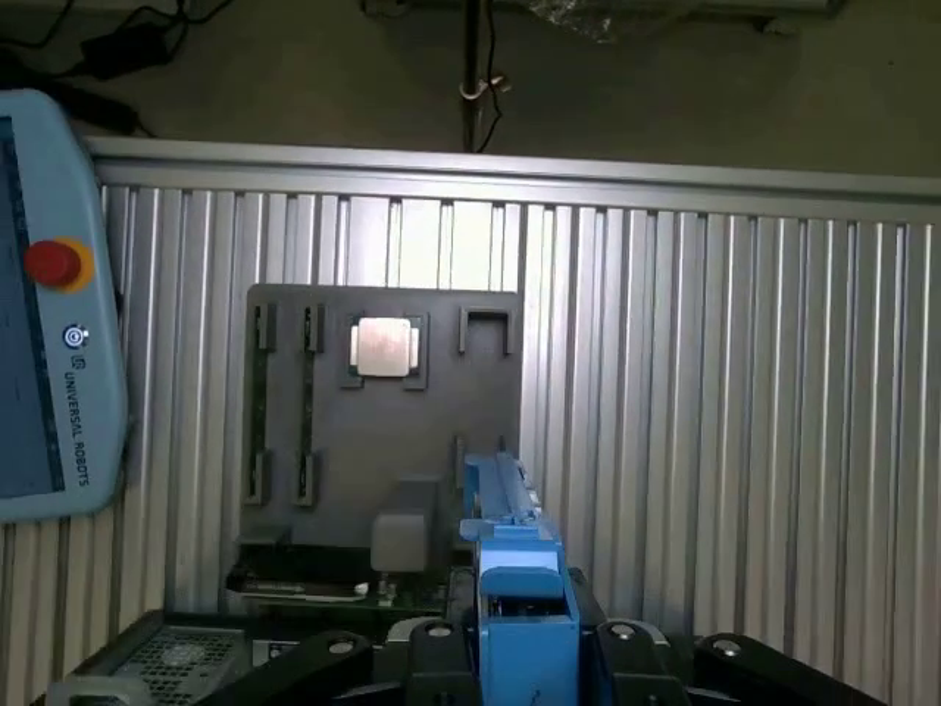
Q: Judging by the image, how wide do you think the small square silver chip located at (381,349) is? No need to be exact.
A: 46 mm
Q: Work out how far the small square silver chip located at (381,349) is from the camera's viewpoint. No need to be exact.
A: 416 mm
Q: Please tell me the depth of the slatted aluminium table located at (735,412) as seen from the camera. No need to be exact.
A: 444 mm
Q: If I drew a straight line from the teach pendant located at (52,308) to the grey fixture located at (440,456), how long would it be? No need to be exact.
A: 288 mm
